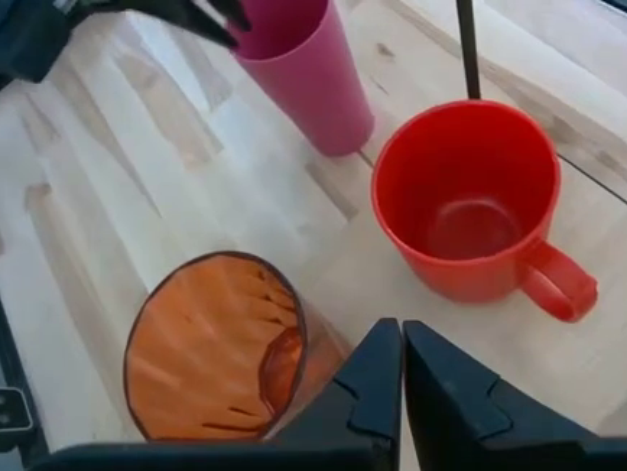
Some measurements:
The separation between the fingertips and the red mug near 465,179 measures 194 mm.
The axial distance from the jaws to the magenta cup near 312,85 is 244 mm.
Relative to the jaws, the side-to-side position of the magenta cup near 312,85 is 47 mm left.
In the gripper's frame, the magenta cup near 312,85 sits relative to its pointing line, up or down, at 53 mm up.
